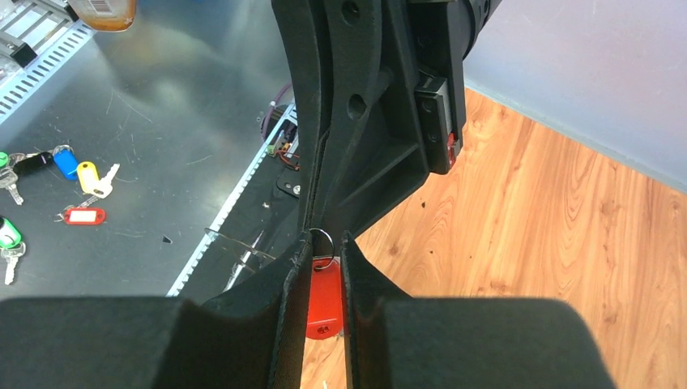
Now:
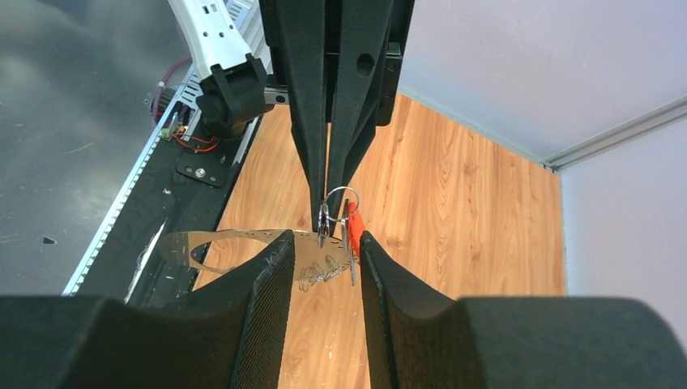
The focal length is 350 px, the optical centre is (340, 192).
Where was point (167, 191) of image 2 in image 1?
[266, 205]
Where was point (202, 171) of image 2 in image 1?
[299, 188]
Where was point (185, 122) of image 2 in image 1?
[291, 140]
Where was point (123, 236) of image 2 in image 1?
[224, 243]
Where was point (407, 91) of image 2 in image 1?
[531, 112]
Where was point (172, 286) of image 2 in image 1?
hidden
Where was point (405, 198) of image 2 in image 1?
[518, 236]
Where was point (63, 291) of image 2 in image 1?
[171, 287]
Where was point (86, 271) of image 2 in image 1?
[191, 271]
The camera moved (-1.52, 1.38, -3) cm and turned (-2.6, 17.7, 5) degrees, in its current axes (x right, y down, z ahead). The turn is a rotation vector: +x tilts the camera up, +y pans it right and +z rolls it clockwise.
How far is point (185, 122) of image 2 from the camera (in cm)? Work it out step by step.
Match in image 1: (291, 140)
Lens distortion: small
With the camera's turn undone = (291, 140) rotated by (2.6, -17.7, -5) degrees = (165, 127)
Shift in x = 165 - 185 = -20 px
Pixels from centre = 165 - 340 = -175 px
Depth = (focal length · move right - pixels from centre · move ahead) / shift = (350 · (-1.52) - (-175) · (-3)) / (-20) = (-532 - 525) / (-20) = -1057 / (-20) = 52.9 cm
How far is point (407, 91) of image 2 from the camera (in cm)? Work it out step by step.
Match in image 1: (531, 112)
Lens distortion: small
With the camera's turn undone = (531, 112) rotated by (2.6, -17.7, -5) degrees = (402, 94)
Shift in x = 402 - 407 = -5 px, too small to triangulate
Depth by eye ≈ 80.4 cm
